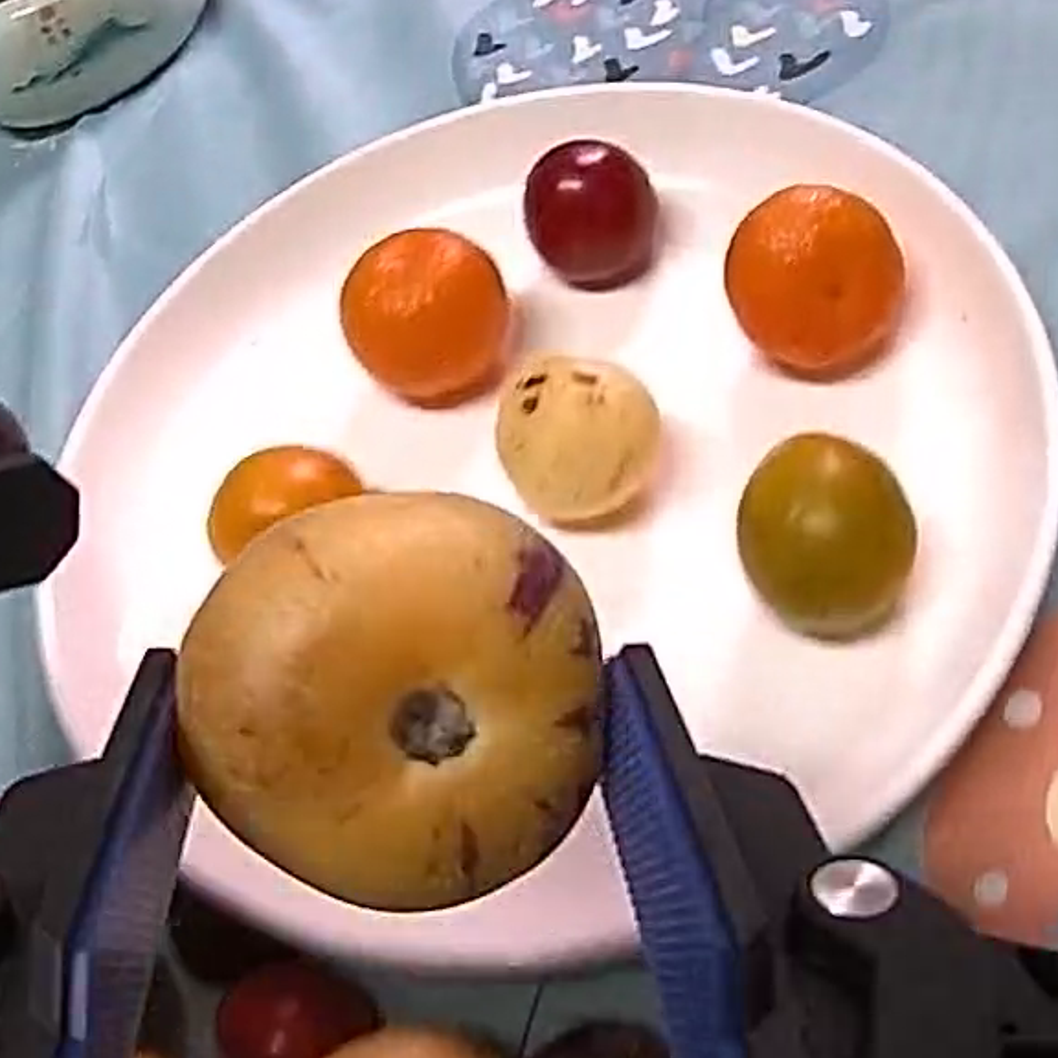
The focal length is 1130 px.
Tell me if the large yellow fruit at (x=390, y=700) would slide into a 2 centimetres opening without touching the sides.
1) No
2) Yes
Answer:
1
